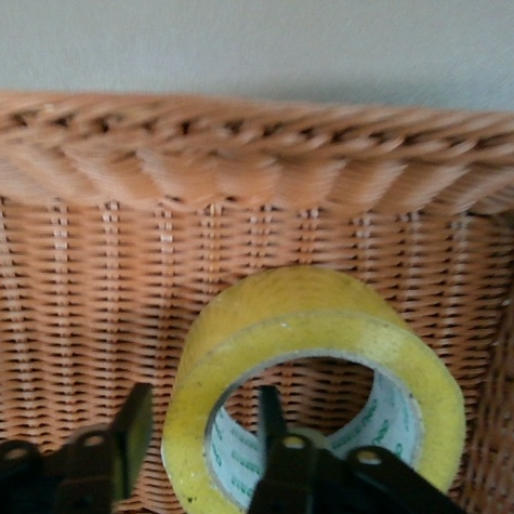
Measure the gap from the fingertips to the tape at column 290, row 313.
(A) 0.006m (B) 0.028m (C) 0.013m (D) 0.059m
D
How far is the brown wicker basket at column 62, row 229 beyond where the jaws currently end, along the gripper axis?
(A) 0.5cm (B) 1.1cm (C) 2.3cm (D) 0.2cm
C
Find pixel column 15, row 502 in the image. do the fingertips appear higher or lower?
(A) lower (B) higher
B
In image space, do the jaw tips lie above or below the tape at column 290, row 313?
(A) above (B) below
B
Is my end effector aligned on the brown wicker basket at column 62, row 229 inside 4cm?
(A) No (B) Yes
A
